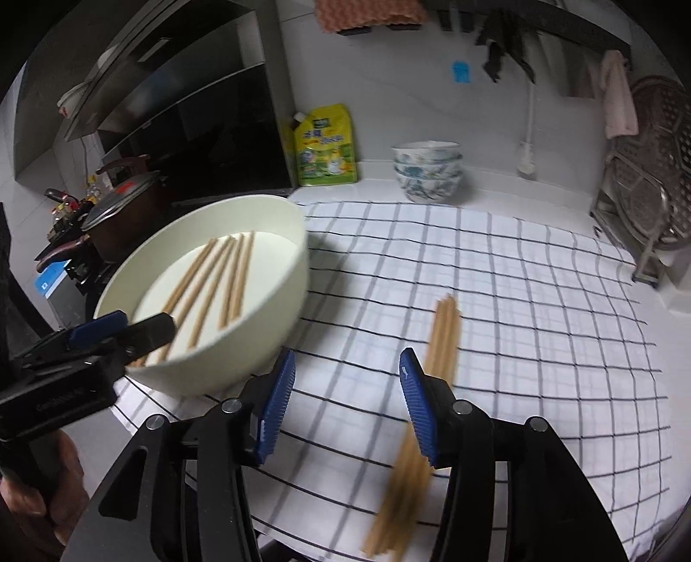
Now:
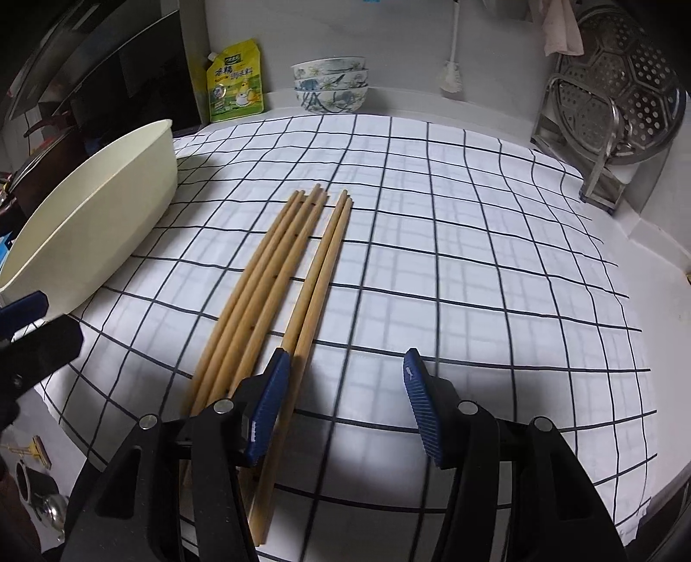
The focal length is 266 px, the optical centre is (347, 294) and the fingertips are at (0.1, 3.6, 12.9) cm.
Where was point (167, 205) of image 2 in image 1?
[306, 297]
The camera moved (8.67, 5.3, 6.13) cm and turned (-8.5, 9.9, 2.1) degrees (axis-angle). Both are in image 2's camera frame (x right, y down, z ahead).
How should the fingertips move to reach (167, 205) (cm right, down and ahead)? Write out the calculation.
Same point in image 1: (306, 297)
Lens distortion: too large to triangulate
Estimated depth ≈ 21.2 cm
Right of the camera ≈ -18.1 cm
Down from the camera ≈ -8.9 cm
Offset = (right, down, depth) − fingertips = (-18.1, -8.9, 21.2) − (0.1, 3.6, 12.9) = (-18.2, -12.5, 8.3) cm
Between the fingers? no
